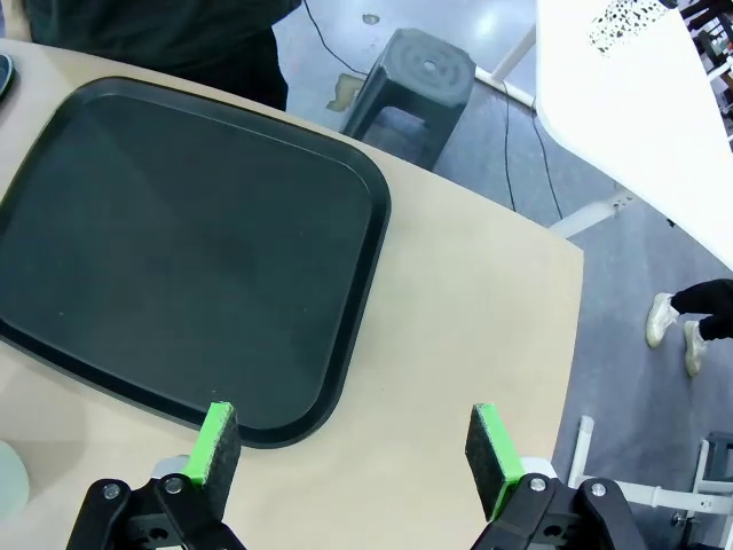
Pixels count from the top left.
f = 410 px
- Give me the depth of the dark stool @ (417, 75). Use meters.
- Approximately 1.018 meters.
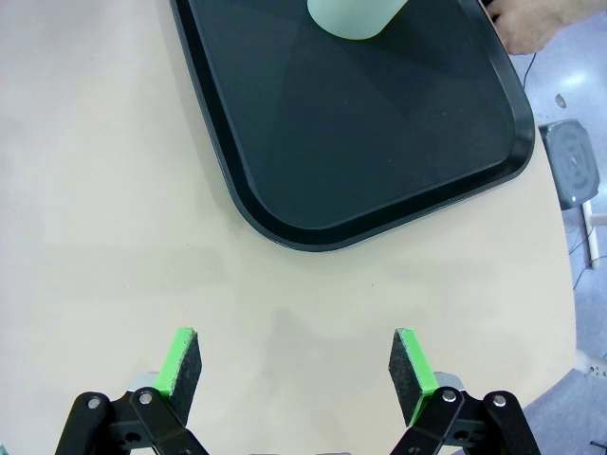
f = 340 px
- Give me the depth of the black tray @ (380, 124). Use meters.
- Approximately 0.243 meters.
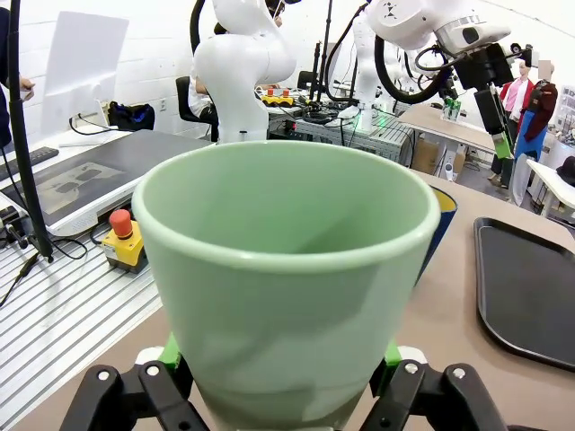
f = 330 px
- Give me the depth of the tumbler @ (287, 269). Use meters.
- Approximately 0.055 meters.
